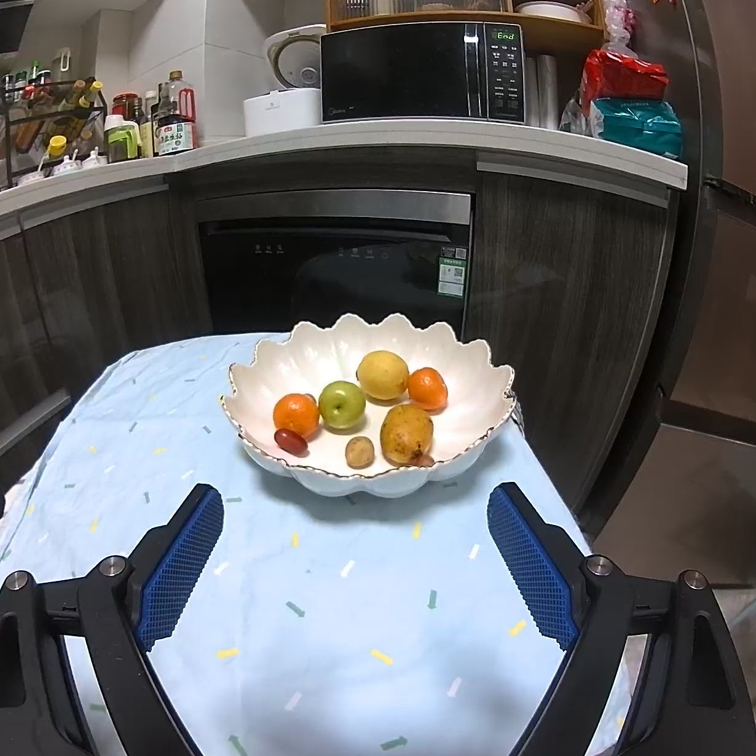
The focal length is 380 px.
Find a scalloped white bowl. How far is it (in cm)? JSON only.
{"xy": [479, 414], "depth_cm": 36.7}
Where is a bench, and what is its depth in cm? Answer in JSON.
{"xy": [325, 605], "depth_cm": 22.8}
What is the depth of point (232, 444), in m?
0.38
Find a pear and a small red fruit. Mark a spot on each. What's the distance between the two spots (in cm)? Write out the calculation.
Pear: pixel (406, 434), depth ≈ 32.6 cm
Small red fruit: pixel (289, 440), depth ≈ 34.4 cm
Offset across the image ≈ 10.5 cm
Depth offset = 34.4 - 32.6 = 1.8 cm
Distance = √(offset across the image² + depth offset²) = √(10.5² + 1.8²) = 10.7 cm
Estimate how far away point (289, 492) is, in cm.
32.5
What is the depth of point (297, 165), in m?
0.60
